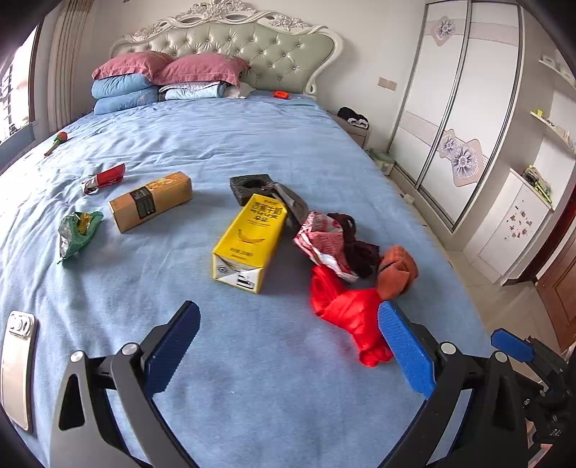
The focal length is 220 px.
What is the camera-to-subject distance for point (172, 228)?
258mm

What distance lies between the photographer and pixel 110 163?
1.248ft

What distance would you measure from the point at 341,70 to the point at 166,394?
7.187 ft

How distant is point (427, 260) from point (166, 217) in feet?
1.298

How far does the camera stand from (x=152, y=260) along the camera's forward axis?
0.705 feet

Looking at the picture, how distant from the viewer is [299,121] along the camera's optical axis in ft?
2.667

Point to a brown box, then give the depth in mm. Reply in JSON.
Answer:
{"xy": [151, 202], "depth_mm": 254}

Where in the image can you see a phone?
(18, 360)

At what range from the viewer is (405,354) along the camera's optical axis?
76mm

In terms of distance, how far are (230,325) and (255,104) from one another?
116.6 centimetres

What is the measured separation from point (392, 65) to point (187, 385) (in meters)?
2.396

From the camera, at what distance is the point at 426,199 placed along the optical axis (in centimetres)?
148.7

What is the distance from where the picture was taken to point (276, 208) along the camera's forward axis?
0.258 m

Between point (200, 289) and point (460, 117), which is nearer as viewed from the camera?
point (200, 289)

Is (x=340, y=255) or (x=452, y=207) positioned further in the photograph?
(x=452, y=207)

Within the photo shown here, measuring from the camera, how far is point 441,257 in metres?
0.319

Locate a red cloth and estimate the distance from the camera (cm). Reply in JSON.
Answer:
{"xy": [346, 310], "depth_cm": 16.8}

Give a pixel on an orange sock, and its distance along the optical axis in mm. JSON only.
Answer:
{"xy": [398, 270], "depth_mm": 204}

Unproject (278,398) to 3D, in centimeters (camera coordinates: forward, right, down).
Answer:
(13.8, -0.8, 12.0)

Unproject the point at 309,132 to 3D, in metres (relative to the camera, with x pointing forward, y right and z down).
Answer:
(0.688, 0.070, -0.368)

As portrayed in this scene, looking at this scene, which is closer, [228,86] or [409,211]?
[409,211]

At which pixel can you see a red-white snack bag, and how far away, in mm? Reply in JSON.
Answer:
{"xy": [324, 238], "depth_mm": 213}

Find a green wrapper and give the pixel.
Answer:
[77, 230]
